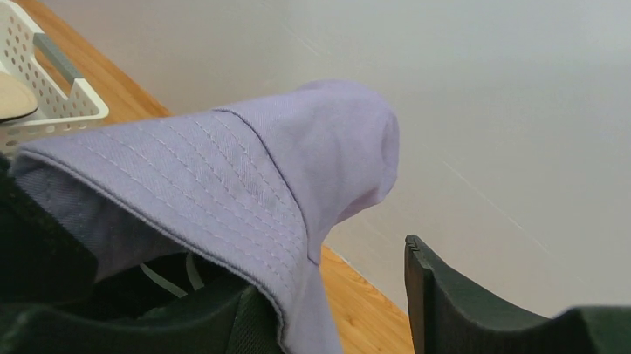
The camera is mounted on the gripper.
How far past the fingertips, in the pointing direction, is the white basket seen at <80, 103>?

0.272 m

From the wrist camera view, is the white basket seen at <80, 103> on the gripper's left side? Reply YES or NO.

YES

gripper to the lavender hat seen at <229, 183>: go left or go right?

left

